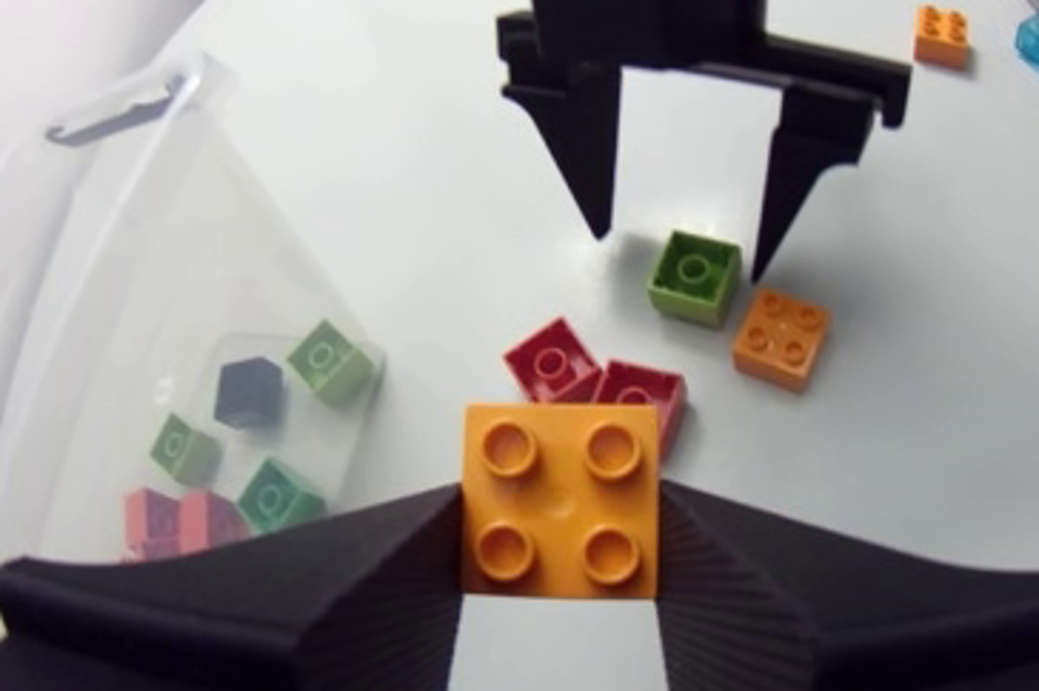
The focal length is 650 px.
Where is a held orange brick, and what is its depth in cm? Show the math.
Location: (560, 489)
Opposite edges: (559, 404), (559, 598)
Span in the image = 598 - 404 = 194 px
True span ≈ 3.0 cm
Distance from the camera = focal length · true span / span in the image = 650 · 3.0 / 194 = 10.1 cm
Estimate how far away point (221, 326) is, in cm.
20.0
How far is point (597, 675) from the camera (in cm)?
22.0
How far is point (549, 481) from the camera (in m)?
0.097
